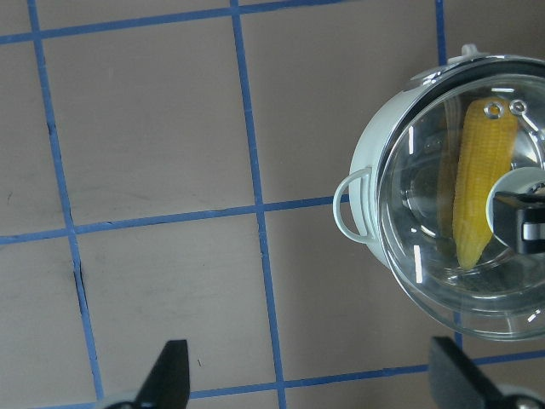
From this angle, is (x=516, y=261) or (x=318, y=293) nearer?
(x=516, y=261)

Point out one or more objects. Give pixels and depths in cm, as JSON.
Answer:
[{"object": "corn", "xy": [478, 187], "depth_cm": 40.1}, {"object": "pot", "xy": [363, 183], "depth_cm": 38.4}]

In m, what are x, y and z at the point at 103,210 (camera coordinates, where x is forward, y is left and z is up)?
(0.495, 0.217, -0.008)

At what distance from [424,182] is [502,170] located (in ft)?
0.264

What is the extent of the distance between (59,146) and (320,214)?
1.098 feet

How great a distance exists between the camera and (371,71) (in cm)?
47.6

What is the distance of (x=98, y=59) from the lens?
1.553 feet

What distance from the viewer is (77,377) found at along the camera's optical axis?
20.54 inches

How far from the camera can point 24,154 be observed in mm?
487

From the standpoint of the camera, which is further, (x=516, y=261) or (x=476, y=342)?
(x=476, y=342)

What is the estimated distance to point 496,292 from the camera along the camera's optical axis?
0.389 m

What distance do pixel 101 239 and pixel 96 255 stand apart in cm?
2.2

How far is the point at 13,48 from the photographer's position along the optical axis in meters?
0.472

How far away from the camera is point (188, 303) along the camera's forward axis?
510 millimetres

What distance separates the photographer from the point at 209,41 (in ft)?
1.548

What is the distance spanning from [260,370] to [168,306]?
0.148 m

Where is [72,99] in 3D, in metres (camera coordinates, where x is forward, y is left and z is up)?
(0.479, 0.248, 0.127)
